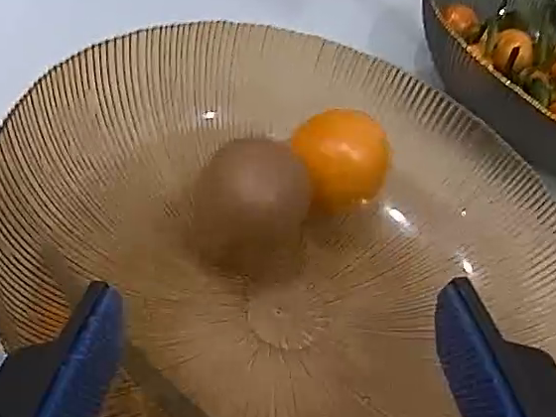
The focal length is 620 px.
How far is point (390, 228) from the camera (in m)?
0.328
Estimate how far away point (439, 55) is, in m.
0.443
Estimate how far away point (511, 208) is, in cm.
30.9
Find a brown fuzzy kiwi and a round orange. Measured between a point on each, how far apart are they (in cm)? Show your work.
Brown fuzzy kiwi: at (250, 203), depth ≈ 26.8 cm
Round orange: at (342, 157), depth ≈ 29.6 cm
Gap across the image ≈ 4.7 cm
Depth gap = 29.6 - 26.8 = 2.8 cm
Straight-line distance = √(gap across the image² + depth gap²) = √(4.7² + 2.8²) = 5.5 cm
